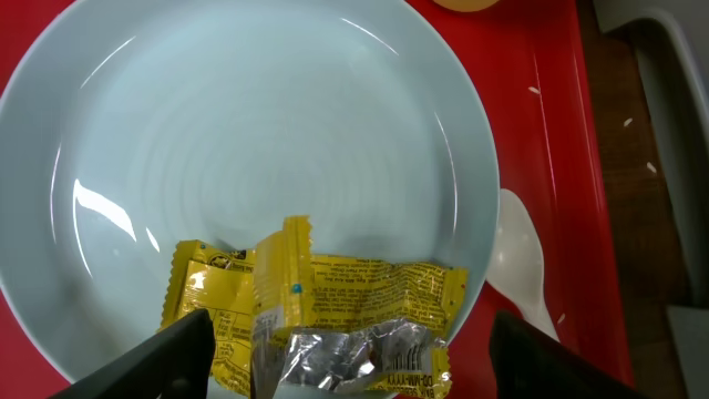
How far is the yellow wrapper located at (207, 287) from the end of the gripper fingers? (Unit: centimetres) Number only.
6.3
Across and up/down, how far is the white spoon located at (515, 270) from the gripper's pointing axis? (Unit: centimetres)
right by 7.4 and down by 2.8
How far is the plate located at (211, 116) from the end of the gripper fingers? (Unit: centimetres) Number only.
10.4
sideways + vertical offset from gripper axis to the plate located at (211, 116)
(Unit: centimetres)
left by 5.9 and up by 3.8
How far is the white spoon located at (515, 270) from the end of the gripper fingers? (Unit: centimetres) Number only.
10.0
